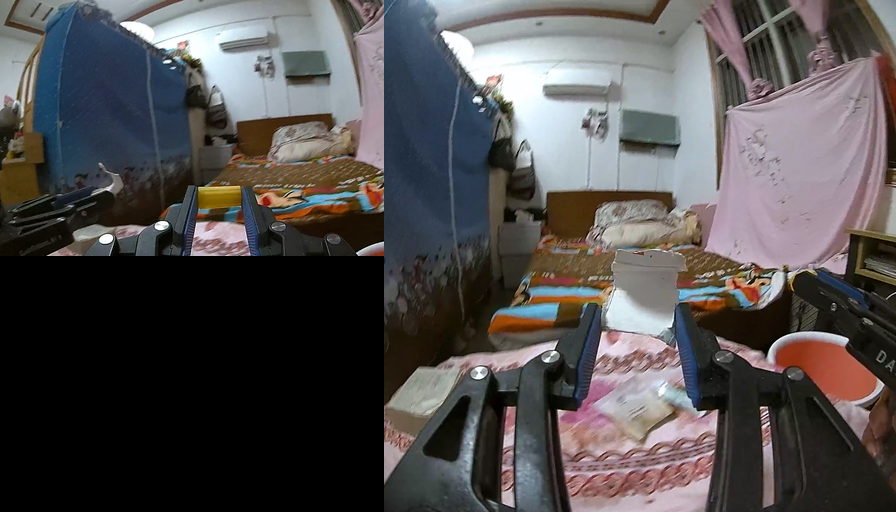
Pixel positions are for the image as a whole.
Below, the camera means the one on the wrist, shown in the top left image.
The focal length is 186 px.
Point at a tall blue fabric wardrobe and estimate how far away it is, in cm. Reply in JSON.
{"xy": [110, 110], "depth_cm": 95.2}
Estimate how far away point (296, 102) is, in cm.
247.0
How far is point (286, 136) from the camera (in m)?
2.122
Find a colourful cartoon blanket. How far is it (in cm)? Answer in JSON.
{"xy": [308, 189], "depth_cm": 94.9}
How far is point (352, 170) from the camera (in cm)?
109.9
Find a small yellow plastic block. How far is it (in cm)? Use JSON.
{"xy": [218, 196], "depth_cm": 11.6}
